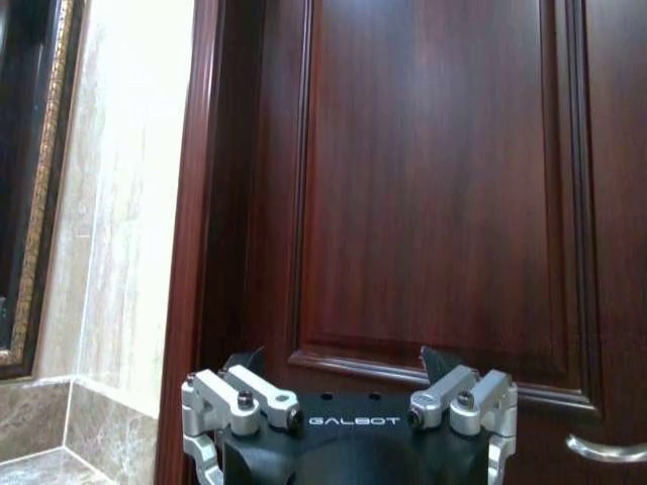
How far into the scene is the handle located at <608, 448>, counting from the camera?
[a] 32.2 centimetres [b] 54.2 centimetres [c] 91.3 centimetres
[a] 32.2 centimetres
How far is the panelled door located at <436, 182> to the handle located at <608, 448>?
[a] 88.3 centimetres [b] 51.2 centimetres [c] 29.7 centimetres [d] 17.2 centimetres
[c] 29.7 centimetres
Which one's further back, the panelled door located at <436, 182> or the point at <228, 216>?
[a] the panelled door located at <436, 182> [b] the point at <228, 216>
[b] the point at <228, 216>
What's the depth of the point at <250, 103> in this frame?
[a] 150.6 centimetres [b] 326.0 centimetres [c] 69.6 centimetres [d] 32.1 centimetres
[c] 69.6 centimetres
